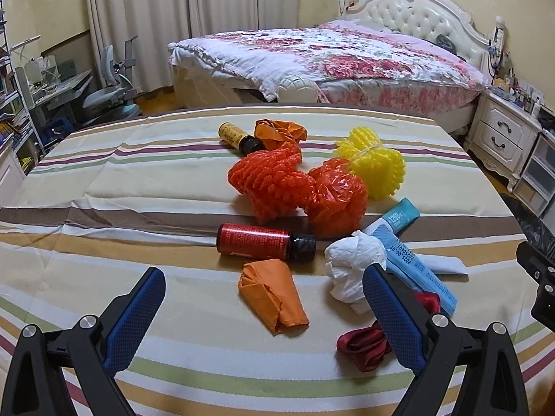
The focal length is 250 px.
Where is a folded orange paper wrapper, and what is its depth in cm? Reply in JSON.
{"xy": [272, 299], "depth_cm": 14.4}
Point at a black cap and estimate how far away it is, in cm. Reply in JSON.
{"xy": [303, 248], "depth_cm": 16.8}
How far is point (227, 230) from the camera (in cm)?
17.5
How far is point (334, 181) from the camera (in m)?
0.177
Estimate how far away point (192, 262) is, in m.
0.181
